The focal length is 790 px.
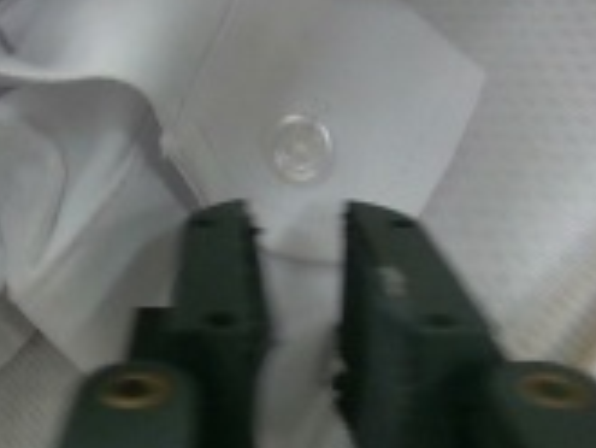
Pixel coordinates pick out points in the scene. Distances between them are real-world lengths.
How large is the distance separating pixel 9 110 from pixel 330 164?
5.6cm

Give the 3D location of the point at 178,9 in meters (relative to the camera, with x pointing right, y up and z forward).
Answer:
(-0.019, 0.034, 0.122)

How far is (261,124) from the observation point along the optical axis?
0.14 metres

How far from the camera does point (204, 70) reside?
12.6 centimetres

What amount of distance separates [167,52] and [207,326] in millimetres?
56

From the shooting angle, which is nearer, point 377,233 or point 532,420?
point 532,420

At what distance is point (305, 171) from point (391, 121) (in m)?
0.02

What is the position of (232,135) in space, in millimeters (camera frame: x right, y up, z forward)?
(-11, 15, 132)

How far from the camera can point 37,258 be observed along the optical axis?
122mm

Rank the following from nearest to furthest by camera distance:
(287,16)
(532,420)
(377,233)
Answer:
(532,420) → (377,233) → (287,16)

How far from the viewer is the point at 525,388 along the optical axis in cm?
7.2

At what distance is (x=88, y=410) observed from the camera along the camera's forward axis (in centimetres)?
6.7

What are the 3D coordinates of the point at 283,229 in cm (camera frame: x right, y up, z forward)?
(-0.3, -0.1, 13.4)

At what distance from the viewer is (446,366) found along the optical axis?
7.8cm

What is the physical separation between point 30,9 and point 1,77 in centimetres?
1.6

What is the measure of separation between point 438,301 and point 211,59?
63mm

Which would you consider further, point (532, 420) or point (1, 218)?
point (1, 218)

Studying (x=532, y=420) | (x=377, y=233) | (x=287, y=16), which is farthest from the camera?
(x=287, y=16)

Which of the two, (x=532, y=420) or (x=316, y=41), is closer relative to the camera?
(x=532, y=420)

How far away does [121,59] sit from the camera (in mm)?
113

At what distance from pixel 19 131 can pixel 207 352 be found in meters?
0.06

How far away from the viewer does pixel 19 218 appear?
12.3 cm

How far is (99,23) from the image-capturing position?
4.61 inches
